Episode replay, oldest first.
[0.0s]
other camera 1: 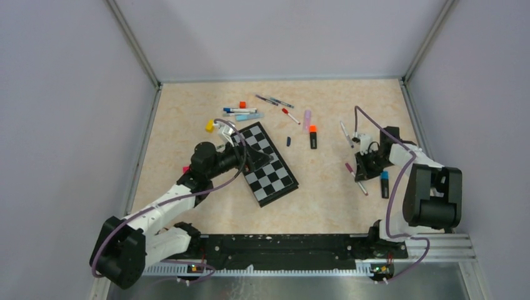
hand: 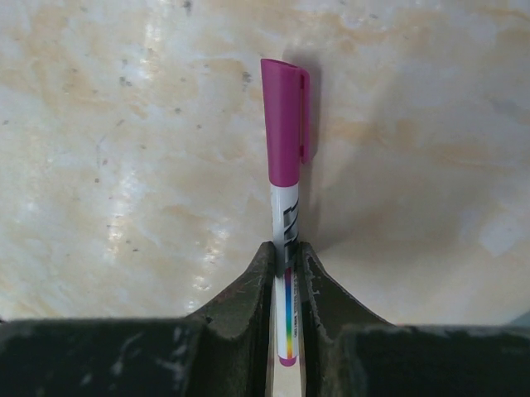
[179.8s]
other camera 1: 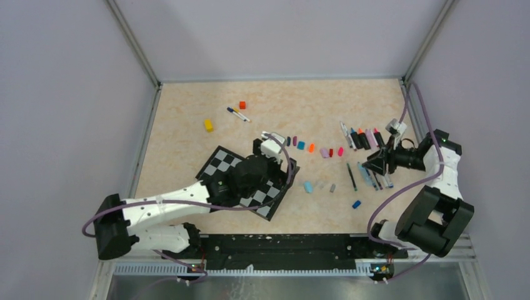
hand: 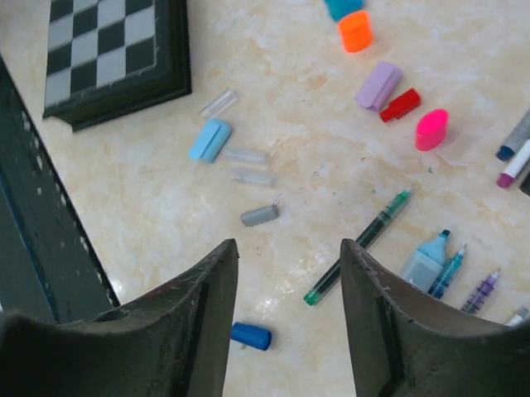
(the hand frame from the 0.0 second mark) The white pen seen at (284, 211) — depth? About 13cm from the camera.
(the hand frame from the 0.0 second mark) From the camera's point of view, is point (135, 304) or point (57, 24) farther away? My answer is point (135, 304).
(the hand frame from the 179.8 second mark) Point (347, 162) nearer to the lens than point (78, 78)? Yes.
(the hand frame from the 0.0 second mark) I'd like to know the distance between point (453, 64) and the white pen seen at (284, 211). Close to 7cm.
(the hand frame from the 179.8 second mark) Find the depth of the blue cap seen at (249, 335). Somewhere near 28cm.
